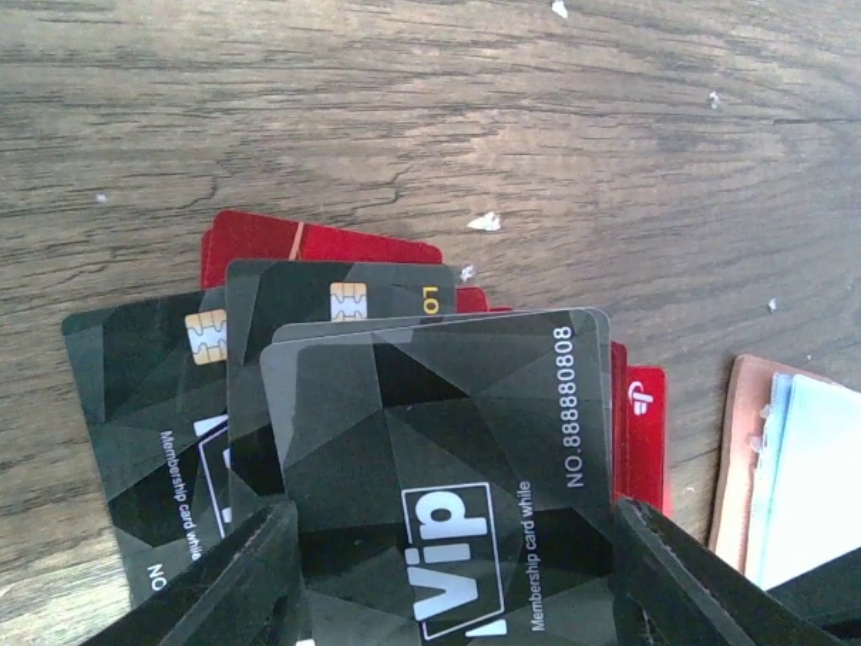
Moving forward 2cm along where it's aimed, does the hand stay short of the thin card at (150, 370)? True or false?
true

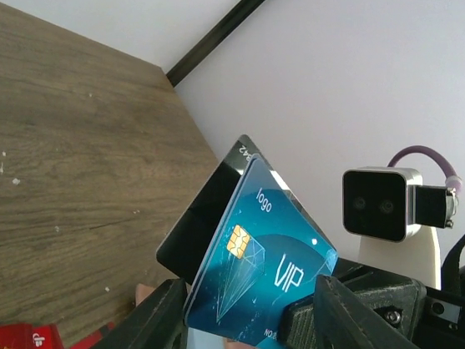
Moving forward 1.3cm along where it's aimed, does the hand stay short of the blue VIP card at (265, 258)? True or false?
true

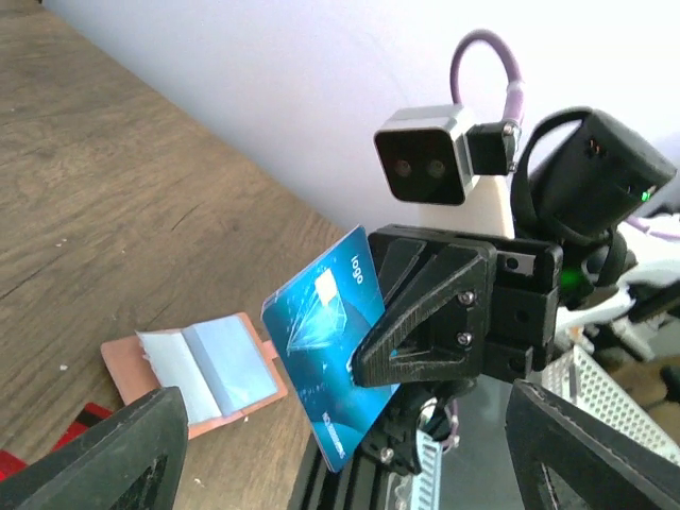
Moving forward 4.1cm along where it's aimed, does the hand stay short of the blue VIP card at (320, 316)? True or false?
true

